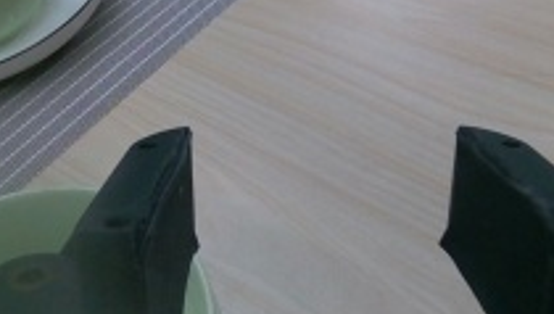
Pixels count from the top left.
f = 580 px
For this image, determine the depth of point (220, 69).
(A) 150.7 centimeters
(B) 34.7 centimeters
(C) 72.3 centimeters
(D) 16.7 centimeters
(B) 34.7 centimeters

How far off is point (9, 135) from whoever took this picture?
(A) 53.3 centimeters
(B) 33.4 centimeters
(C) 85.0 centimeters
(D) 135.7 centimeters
(B) 33.4 centimeters

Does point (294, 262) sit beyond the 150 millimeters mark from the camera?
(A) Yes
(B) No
(A) Yes

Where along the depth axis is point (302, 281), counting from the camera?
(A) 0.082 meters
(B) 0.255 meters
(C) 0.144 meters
(B) 0.255 meters

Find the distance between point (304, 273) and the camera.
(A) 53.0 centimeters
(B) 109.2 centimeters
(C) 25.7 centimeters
(C) 25.7 centimeters

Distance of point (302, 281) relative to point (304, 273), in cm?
0.4 centimeters.

